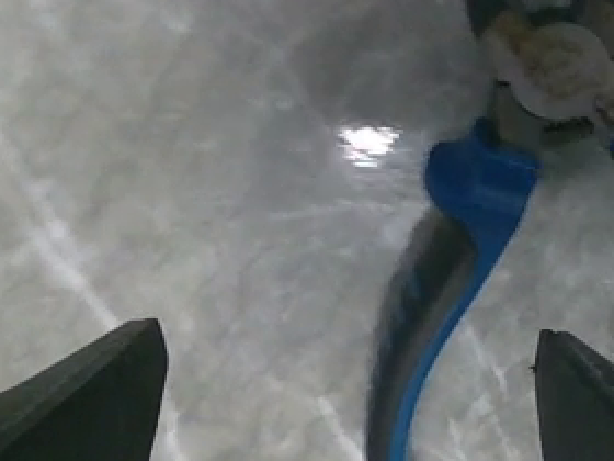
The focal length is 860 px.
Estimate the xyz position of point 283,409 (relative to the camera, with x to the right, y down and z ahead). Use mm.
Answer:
(-5, 45, 217)

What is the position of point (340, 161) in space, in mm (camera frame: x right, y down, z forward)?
(7, -14, 181)

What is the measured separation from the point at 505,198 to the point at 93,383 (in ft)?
0.271

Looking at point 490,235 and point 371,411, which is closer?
point 490,235

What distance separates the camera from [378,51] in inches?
6.61

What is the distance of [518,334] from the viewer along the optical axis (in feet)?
0.649

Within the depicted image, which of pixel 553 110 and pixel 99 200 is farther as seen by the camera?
pixel 99 200

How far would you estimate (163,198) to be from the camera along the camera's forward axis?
0.190m

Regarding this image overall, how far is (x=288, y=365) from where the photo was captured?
0.689ft

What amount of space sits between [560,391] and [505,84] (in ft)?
0.184

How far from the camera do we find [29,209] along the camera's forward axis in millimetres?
196

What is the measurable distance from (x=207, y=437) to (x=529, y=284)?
0.093 metres

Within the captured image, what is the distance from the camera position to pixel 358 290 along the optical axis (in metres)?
0.196

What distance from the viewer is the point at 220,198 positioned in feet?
0.618

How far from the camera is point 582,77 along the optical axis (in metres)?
0.148

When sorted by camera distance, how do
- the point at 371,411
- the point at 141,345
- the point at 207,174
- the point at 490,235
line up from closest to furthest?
the point at 141,345 < the point at 490,235 < the point at 207,174 < the point at 371,411

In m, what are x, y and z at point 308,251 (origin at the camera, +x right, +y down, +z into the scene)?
(0.001, 0.005, 0.193)

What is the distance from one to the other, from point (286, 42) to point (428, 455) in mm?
113

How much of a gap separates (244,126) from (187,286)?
0.143 feet

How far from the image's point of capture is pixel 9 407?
105 mm

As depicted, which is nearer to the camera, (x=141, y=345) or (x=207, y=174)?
(x=141, y=345)

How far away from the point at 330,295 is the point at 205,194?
3.7 centimetres

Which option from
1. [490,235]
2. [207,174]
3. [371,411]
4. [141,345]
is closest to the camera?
[141,345]
